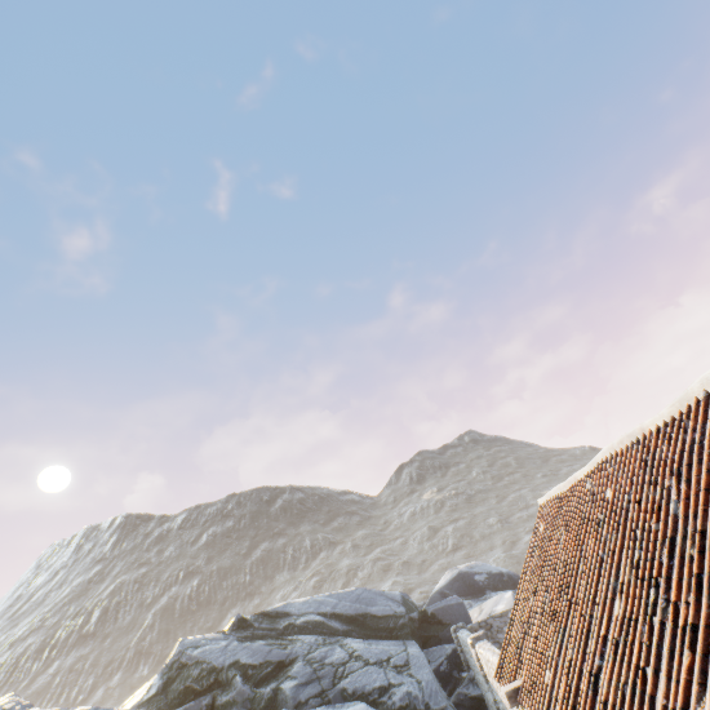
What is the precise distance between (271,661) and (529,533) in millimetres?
53171

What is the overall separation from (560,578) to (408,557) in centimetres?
6732

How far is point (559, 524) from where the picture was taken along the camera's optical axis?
8.45m

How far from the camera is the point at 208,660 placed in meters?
17.7

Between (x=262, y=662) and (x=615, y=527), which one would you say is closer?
(x=615, y=527)

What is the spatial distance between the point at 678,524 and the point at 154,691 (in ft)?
74.1

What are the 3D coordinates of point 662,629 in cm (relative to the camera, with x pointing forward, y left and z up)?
(387, -310, -276)

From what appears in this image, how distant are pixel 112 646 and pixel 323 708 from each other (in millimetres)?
78910

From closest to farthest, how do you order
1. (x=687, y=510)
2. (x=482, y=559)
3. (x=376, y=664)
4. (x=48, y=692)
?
(x=687, y=510), (x=376, y=664), (x=482, y=559), (x=48, y=692)

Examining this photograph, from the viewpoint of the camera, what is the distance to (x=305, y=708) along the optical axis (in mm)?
14872

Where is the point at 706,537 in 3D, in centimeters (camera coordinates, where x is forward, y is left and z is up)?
(376, -343, -179)

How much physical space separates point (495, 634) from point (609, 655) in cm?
1757

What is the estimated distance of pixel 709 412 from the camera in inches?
175

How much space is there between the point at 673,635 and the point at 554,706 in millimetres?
3038

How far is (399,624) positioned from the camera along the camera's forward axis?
67.1 ft

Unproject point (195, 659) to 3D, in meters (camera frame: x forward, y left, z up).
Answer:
(17.96, 6.86, -13.33)

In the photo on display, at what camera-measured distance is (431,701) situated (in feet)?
48.7

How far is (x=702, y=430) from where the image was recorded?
177 inches

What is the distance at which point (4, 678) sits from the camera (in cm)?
7001

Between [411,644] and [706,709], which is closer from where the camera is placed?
[706,709]

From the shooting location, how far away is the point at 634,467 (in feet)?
19.4

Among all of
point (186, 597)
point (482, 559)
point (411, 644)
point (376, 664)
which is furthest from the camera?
point (186, 597)
